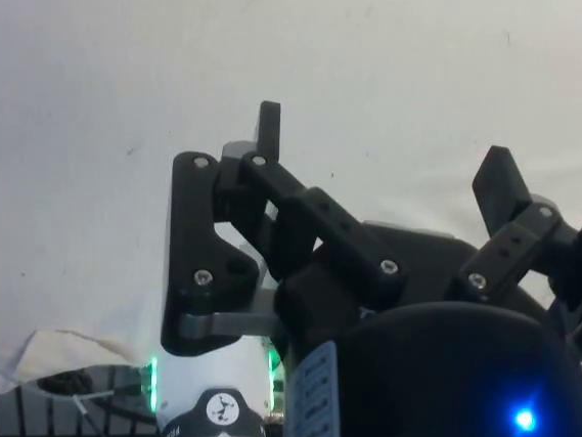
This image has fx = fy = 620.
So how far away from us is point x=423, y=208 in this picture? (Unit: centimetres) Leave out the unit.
68.7
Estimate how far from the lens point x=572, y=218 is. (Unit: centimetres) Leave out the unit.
72.8
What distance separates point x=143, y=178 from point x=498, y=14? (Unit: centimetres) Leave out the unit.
35.6
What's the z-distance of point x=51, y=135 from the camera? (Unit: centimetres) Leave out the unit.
56.7
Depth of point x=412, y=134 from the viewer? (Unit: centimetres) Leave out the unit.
61.0
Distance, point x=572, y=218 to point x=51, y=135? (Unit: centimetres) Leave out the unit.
57.2
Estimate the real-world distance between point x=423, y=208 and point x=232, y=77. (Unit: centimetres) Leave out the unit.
27.0
